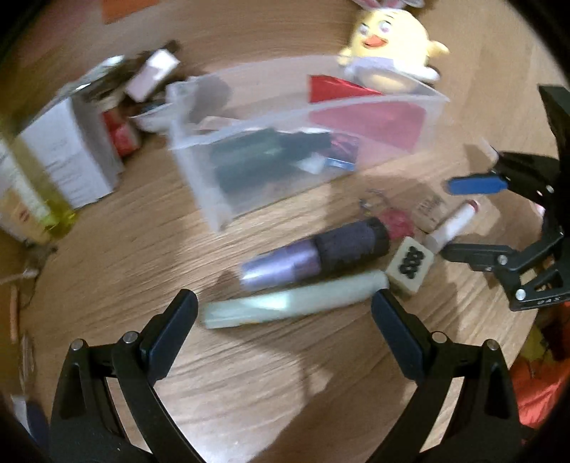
Taking pixel (x=306, y=378) as the reference, how far behind it is pixel (x=120, y=161) in depth? [mm]
129
What is the distance between the camera and pixel (x=189, y=205)? [mm]
177
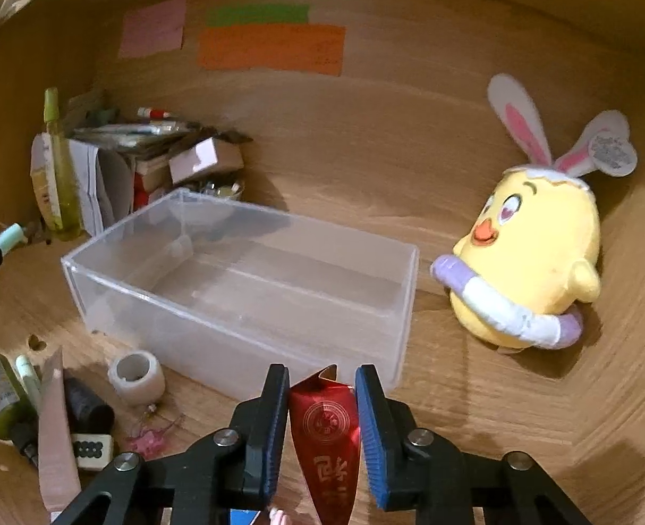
Taking pixel (x=548, y=175) as the reference, how far behind it is pixel (x=214, y=100) in depth? [mm]
170
What is the distance between the camera and pixel (x=41, y=226)? [mm]
377
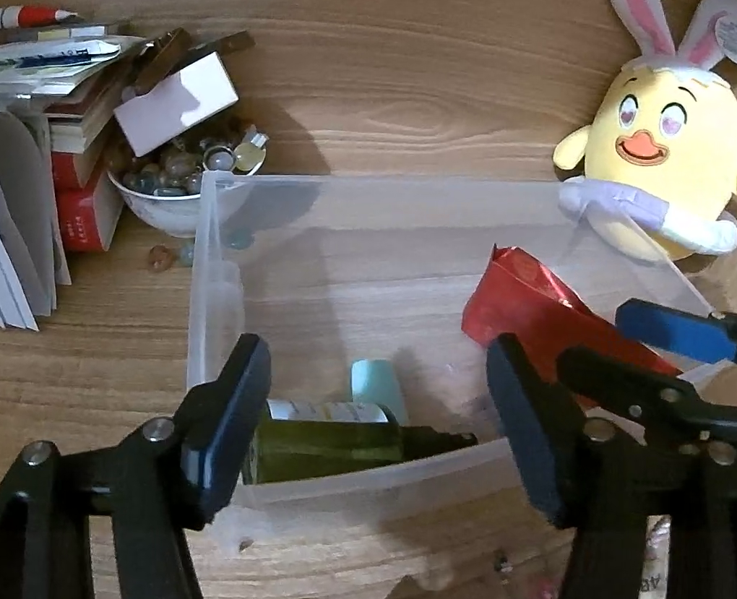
Taking the green bottle seen at (x=337, y=446) as the reference, how far behind it is the red packet seen at (x=532, y=298) in depth? [mm]
74
What is the distance between the camera and the pale teal tube seen at (x=377, y=389)? [mm]
209
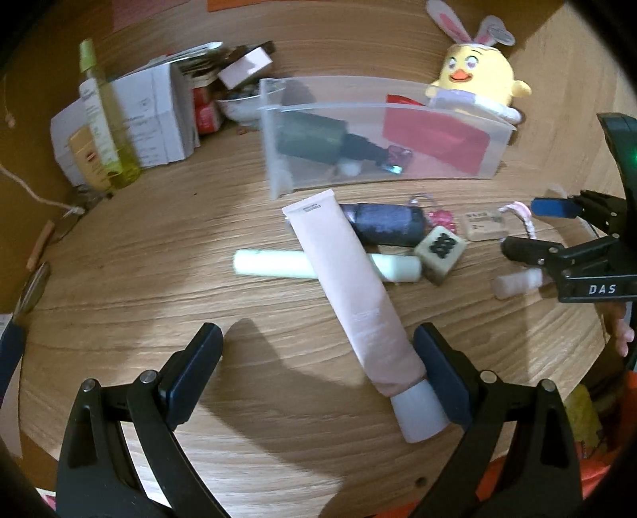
Taking the pink tube seen at (x=350, y=295) as the reference, how far behind it is pixel (x=516, y=252) in depth? [mm]
26
What is the distance between the camera and the dark blue cylinder seen at (x=388, y=224)? [mm]
142
